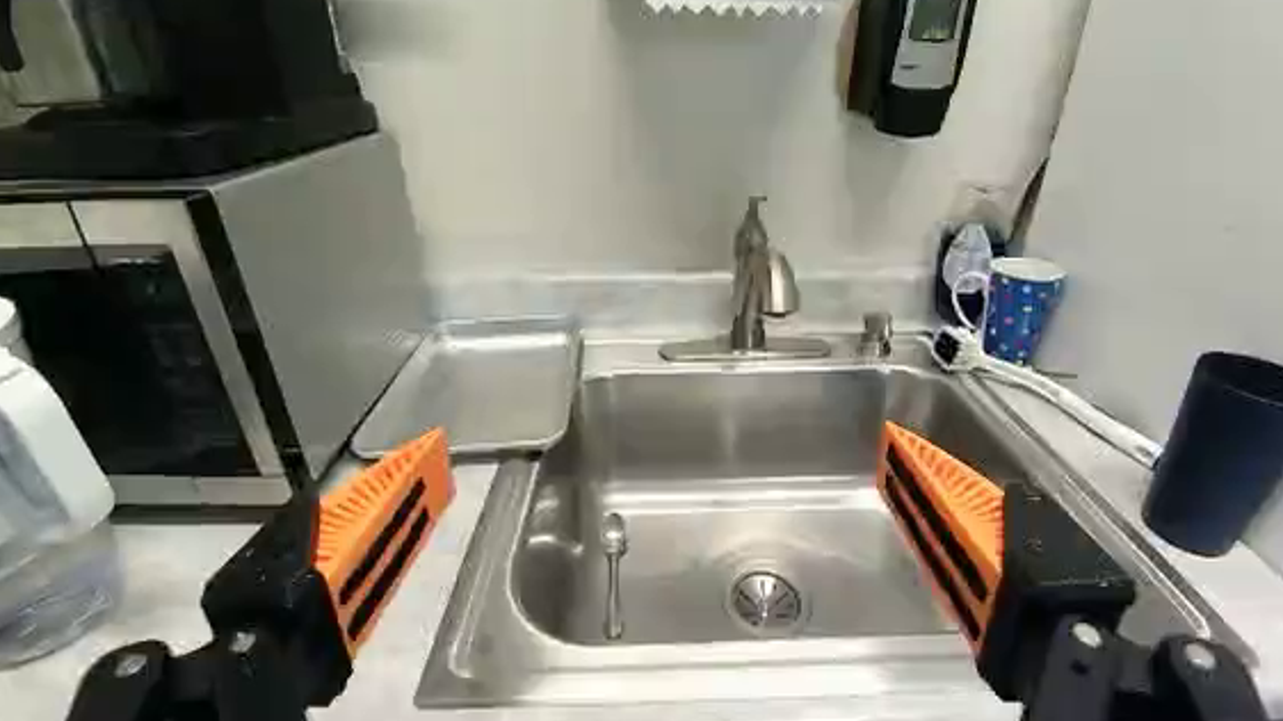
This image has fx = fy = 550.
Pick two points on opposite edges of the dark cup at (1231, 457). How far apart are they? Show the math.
Physical span ≈ 18.2 cm
Endpoints: (1192, 552), (1271, 362)
Apparent span = √((1271 − 1192)² + (552 − 362)²) = 206 px
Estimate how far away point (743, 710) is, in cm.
37.9
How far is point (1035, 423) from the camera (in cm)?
66.3
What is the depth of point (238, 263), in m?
0.432
